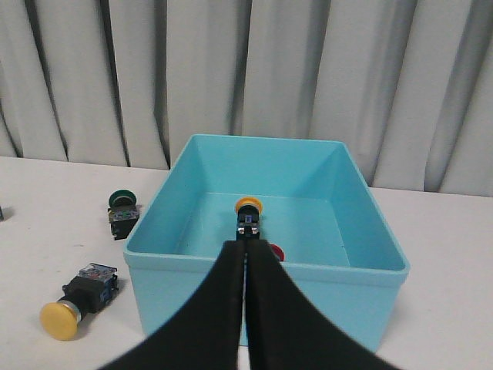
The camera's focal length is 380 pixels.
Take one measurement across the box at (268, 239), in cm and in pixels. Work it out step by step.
Physical span ≈ 23.5 cm
Opposite edges: (134, 229), (400, 249)
Span in the image = √((400 - 134)² + (249 - 229)²) = 267 px
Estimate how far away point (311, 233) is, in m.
0.525
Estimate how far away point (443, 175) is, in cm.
66.7
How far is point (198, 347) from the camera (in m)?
0.061
